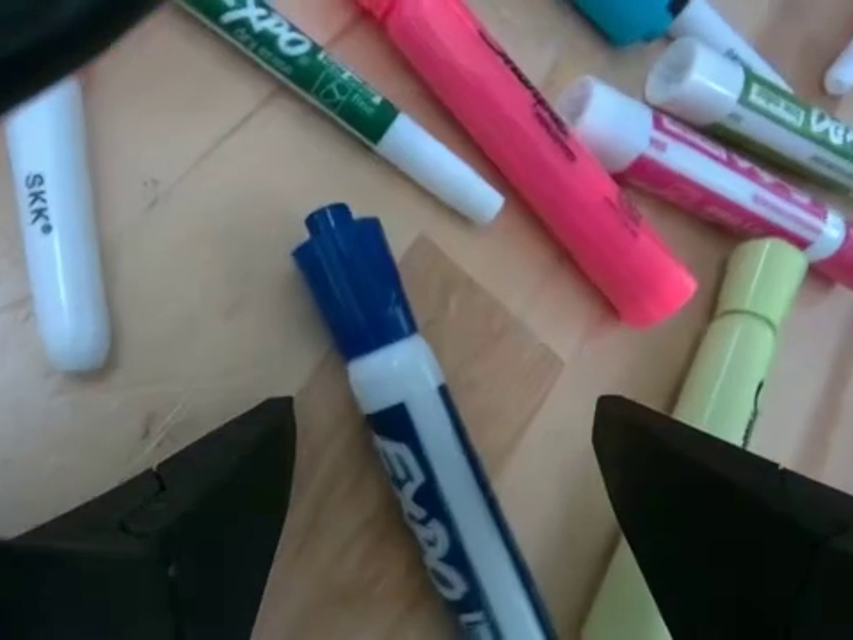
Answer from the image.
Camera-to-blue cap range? 10.0 cm
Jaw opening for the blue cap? 1.6 cm
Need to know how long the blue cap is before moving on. 2.7 cm
